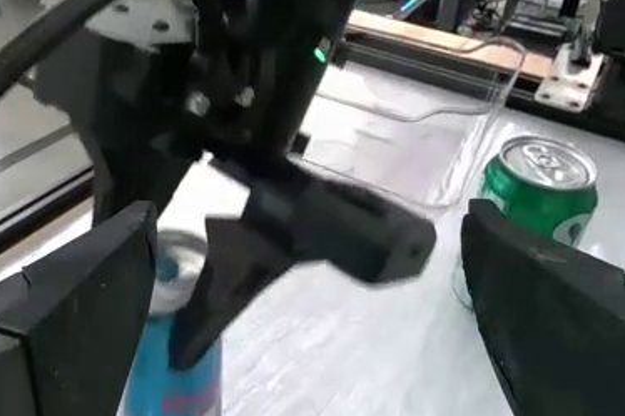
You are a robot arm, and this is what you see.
[request] Which one, the Spindrift can at (171, 405) or the green can at (538, 182), is not the rightmost of the two?
[reply] the Spindrift can
[request] Is it false that the Spindrift can at (171, 405) sits right of the photo's centre?
[reply] yes
[request] Would a small leftward step of the gripper, as seen by the wrist camera, shrink its side-to-side gap to the green can at (538, 182)?
[reply] no
[request] If fog creeps into the image from the bottom edge, which of the Spindrift can at (171, 405) or the green can at (538, 182) is swallowed first?
[reply] the Spindrift can
